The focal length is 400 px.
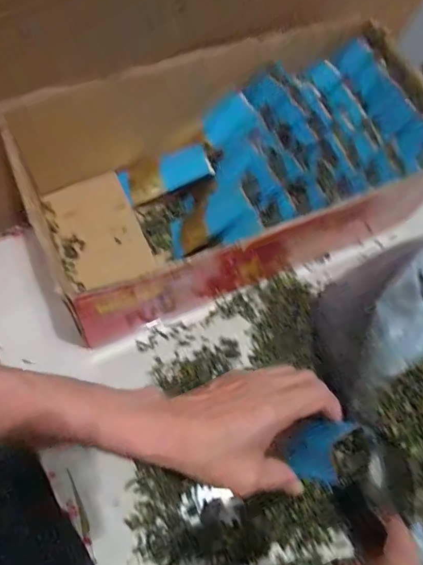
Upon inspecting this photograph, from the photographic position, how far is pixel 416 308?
0.371 meters

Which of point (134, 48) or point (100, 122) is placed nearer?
point (134, 48)

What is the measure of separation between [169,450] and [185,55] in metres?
0.403

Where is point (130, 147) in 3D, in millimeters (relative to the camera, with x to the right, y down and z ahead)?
(-103, -169, 515)

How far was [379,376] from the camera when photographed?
1.210 ft

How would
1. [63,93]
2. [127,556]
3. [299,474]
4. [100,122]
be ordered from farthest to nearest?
[100,122] → [63,93] → [127,556] → [299,474]

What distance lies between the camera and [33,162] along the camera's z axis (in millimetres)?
461

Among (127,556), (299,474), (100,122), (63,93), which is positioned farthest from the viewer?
(100,122)

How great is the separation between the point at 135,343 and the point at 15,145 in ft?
0.830

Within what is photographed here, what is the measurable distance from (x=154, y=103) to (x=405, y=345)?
0.374 meters

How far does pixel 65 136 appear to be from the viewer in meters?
0.457

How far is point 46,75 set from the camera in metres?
0.385

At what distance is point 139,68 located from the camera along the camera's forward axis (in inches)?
17.14

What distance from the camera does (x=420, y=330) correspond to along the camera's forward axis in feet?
1.197

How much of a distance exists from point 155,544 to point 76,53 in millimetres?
469

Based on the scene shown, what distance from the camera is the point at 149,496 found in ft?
1.266

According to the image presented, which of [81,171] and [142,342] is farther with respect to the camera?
[81,171]

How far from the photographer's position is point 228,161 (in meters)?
0.475

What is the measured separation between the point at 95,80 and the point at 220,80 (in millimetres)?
156

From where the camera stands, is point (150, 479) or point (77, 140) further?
point (77, 140)

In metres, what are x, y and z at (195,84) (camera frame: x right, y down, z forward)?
(-0.021, -0.229, 0.489)

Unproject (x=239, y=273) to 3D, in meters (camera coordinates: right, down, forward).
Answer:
(0.033, -0.010, 0.501)

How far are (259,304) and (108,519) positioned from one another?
0.934 ft
